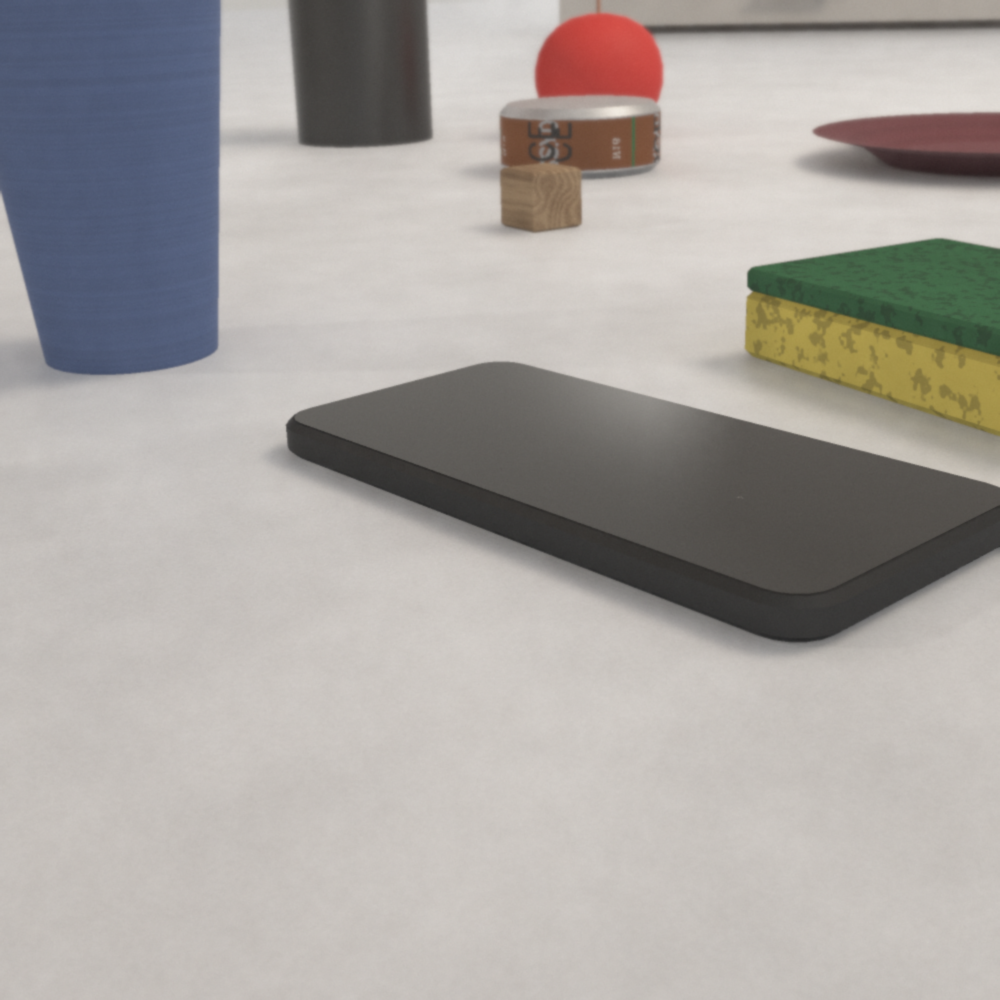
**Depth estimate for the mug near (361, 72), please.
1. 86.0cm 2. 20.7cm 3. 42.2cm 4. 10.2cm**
1. 86.0cm

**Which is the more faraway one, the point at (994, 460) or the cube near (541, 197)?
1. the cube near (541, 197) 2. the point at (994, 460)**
1. the cube near (541, 197)

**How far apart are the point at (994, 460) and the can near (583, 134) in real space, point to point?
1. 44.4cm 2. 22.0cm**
1. 44.4cm

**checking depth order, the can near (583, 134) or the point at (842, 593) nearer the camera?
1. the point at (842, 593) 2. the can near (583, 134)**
1. the point at (842, 593)

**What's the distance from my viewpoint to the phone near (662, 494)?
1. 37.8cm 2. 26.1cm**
2. 26.1cm

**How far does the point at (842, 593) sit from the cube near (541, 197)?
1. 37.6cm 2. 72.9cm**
1. 37.6cm

